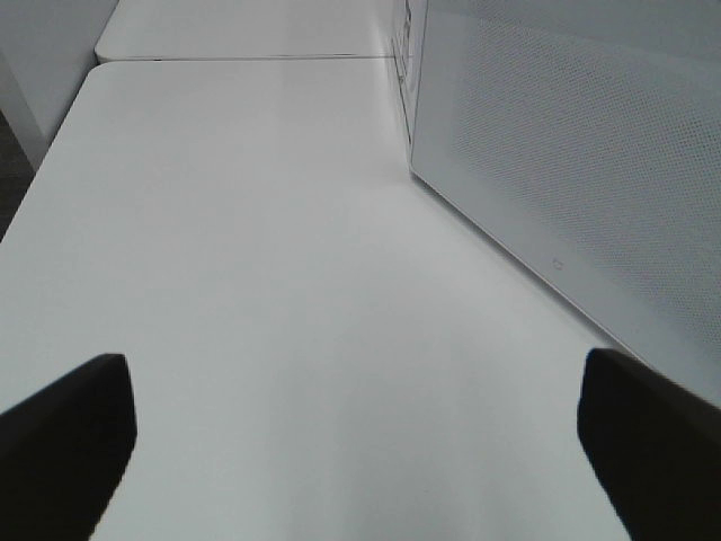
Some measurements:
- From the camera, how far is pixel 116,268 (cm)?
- Around 45.4 cm.
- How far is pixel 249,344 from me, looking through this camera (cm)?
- Close to 40.5 cm.
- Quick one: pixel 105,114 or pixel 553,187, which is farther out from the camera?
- Pixel 105,114, I'd say.
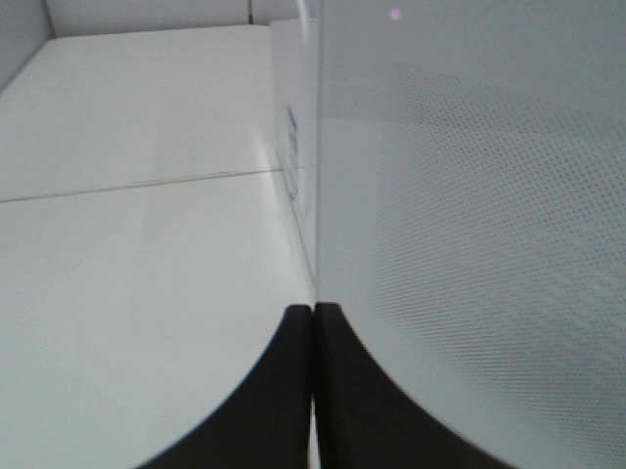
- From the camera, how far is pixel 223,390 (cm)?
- Around 31.8 cm.
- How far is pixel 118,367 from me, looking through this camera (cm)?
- Close to 33.4 cm.
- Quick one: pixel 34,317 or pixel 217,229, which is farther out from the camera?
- Pixel 217,229, I'd say.
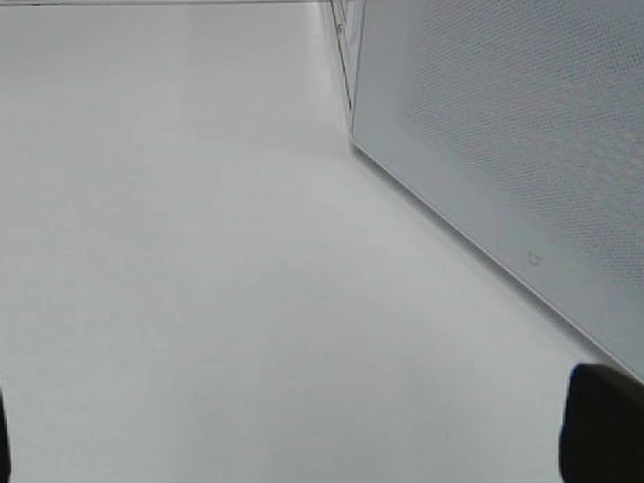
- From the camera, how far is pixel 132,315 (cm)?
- Around 42.1 cm.
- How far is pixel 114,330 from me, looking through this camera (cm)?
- Close to 41.3 cm.
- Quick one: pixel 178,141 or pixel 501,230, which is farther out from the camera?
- Pixel 178,141, I'd say.
